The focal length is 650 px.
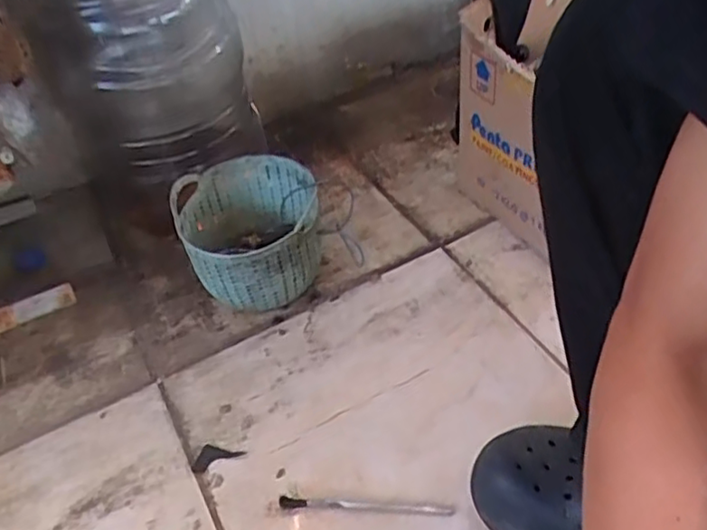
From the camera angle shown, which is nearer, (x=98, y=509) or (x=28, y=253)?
(x=98, y=509)

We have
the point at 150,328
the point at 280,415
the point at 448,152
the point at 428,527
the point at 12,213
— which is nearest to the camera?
the point at 428,527

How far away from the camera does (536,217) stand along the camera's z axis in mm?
793

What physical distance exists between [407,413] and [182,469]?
24.5 centimetres

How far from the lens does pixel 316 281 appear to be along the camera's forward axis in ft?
2.762

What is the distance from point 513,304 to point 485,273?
0.060m

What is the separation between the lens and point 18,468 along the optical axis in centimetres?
69.9

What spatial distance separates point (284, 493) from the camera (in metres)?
0.650

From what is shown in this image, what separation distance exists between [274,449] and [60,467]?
0.230 m

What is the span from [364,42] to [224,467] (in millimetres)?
761

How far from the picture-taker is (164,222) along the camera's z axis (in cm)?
91.9

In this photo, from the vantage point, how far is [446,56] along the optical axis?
1.167 metres

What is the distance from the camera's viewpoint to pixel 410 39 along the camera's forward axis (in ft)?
3.751

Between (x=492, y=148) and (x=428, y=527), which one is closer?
(x=428, y=527)

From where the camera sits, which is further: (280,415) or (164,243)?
(164,243)

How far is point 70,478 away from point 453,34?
950mm

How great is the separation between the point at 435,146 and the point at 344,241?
11.35 inches

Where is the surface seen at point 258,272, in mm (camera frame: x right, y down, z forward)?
(-110, 9, 750)

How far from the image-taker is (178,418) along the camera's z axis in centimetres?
72.5

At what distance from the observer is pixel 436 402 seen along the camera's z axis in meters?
0.714

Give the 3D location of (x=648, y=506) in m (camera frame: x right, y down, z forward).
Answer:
(0.144, 0.118, 0.318)

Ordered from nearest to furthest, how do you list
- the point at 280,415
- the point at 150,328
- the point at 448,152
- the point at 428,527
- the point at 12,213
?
1. the point at 428,527
2. the point at 280,415
3. the point at 150,328
4. the point at 12,213
5. the point at 448,152

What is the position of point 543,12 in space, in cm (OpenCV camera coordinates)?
(25.5, -33.9, 87.3)
